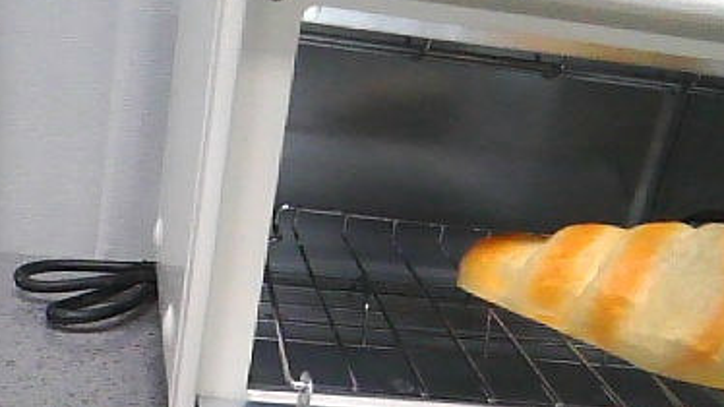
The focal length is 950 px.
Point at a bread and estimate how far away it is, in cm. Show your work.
Pixel: (695, 305)
Edges: (663, 374), (692, 228)
Apparent size = √((692 − 663)² + (374 − 228)²) = 149 px
Real size ≈ 5.6 cm
Depth = focal length × real size ÷ apparent size = 950 × 5.6 ÷ 149 = 35.7 cm
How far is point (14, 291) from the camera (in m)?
0.536
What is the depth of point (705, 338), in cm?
32.1
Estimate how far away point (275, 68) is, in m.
0.301
